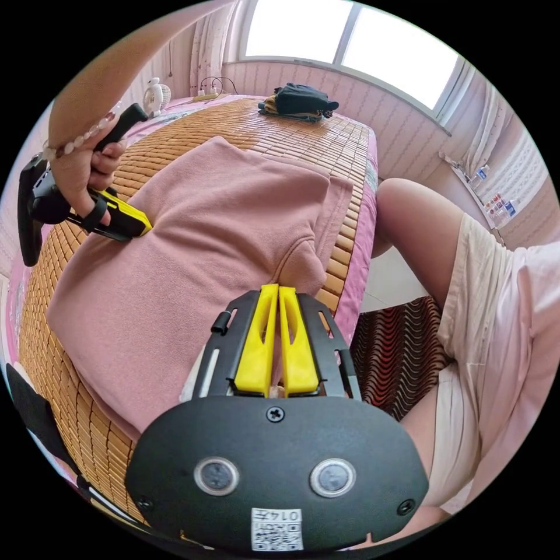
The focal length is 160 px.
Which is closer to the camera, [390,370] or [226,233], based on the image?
[226,233]

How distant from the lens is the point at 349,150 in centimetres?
45.3

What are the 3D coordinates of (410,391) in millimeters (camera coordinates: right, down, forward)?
(296, 240, 257)

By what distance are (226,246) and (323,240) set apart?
14.8 centimetres

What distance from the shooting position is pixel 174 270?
0.198m

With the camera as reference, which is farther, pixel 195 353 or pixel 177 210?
pixel 177 210

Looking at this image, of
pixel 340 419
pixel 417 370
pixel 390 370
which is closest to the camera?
pixel 340 419

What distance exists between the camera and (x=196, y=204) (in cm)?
21.8

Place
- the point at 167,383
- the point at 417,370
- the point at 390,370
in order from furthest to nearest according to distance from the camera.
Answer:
the point at 390,370
the point at 417,370
the point at 167,383

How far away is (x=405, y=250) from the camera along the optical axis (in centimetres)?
36.2

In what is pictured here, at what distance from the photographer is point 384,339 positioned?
0.397 metres

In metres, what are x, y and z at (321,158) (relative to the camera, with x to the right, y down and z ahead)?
(0.114, -0.364, 0.379)

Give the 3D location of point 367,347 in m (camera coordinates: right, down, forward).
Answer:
(0.270, 0.193, 0.451)

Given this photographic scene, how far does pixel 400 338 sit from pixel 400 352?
0.038 metres

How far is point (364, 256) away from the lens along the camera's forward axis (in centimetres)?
27.4

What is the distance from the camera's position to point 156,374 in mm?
149

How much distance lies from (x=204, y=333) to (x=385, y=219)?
0.504 meters

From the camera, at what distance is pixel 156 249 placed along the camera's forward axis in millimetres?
201

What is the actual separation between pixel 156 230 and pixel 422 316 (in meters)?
0.560

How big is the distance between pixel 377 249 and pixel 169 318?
63.3 centimetres

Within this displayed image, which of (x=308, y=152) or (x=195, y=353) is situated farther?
(x=308, y=152)

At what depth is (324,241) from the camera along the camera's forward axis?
0.248 m

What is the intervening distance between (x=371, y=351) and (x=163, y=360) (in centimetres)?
51.0
